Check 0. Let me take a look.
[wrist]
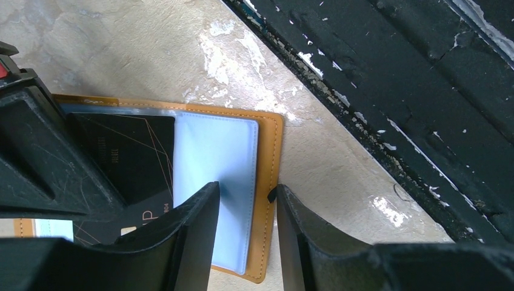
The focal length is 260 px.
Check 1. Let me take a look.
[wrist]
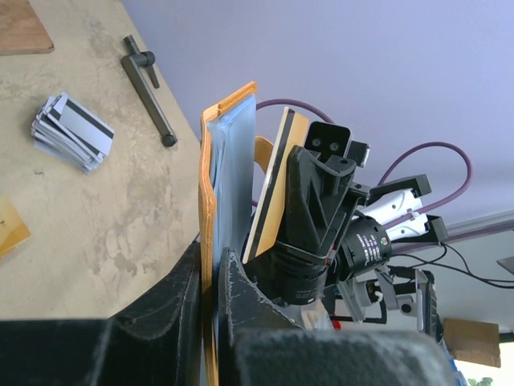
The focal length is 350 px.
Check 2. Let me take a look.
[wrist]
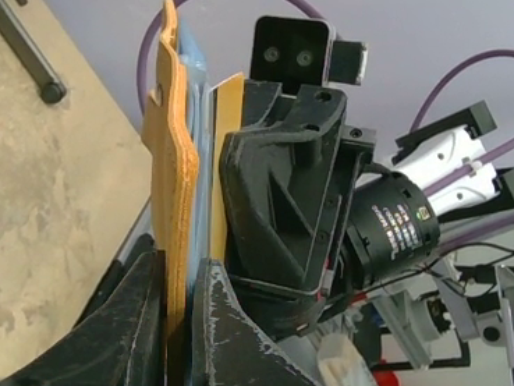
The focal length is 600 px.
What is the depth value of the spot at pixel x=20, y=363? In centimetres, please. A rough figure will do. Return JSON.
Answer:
{"value_cm": 52}
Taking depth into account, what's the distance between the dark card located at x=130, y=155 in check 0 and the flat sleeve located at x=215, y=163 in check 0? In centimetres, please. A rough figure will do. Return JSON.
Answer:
{"value_cm": 5}
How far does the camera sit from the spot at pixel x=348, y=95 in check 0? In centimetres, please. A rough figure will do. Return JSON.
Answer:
{"value_cm": 13}
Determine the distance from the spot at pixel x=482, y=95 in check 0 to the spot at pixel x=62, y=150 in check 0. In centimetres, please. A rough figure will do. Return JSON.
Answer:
{"value_cm": 19}
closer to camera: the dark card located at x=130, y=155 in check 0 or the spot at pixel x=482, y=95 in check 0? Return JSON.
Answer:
{"value": "spot at pixel x=482, y=95 in check 0"}
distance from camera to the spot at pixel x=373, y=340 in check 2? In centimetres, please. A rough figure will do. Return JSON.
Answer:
{"value_cm": 164}
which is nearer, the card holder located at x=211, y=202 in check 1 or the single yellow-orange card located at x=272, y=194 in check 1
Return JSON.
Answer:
{"value": "card holder"}
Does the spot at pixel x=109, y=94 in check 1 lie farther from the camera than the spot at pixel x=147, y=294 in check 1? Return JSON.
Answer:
{"value": true}
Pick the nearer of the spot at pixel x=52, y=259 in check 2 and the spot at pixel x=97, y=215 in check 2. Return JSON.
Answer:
{"value": "spot at pixel x=52, y=259 in check 2"}
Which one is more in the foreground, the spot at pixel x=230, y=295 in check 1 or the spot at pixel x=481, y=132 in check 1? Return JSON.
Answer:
{"value": "spot at pixel x=230, y=295 in check 1"}
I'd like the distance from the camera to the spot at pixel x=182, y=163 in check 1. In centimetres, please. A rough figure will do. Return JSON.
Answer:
{"value_cm": 75}
